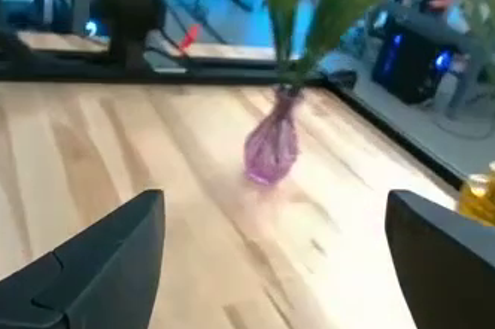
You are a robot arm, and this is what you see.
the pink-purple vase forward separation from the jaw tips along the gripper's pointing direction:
406 millimeters
